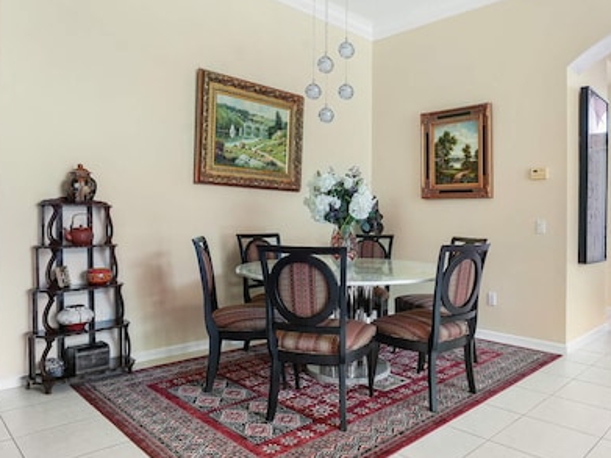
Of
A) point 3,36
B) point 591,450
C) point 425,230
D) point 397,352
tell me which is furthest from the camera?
point 425,230

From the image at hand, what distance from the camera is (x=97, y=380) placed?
3444 mm

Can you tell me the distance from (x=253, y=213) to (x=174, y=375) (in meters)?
1.58

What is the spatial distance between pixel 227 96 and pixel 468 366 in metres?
2.92

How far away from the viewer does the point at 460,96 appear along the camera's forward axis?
4625mm

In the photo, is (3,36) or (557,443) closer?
(557,443)

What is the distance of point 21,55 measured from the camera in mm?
3346

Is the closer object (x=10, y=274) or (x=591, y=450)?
(x=591, y=450)

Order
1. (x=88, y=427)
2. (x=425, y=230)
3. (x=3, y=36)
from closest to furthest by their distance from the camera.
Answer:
(x=88, y=427) → (x=3, y=36) → (x=425, y=230)

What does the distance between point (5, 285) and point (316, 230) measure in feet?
8.60

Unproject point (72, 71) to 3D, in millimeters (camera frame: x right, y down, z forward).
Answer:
(-1573, -1086, 3526)

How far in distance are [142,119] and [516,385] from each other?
3334 millimetres

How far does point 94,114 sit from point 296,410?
2.47 m

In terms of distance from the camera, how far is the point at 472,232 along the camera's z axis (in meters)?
4.55

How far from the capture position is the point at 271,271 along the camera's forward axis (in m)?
2.70

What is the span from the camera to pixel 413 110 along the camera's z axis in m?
5.08

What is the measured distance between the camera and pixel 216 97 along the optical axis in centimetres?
418

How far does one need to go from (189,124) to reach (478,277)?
259cm

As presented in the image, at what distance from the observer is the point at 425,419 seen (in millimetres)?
2662

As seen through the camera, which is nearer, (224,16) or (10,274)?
(10,274)

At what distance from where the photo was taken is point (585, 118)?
13.0 ft

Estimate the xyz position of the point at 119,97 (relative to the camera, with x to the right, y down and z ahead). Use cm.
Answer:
(-134, -97, 373)

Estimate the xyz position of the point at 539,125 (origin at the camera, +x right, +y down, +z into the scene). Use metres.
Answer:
(2.06, -0.91, 4.02)
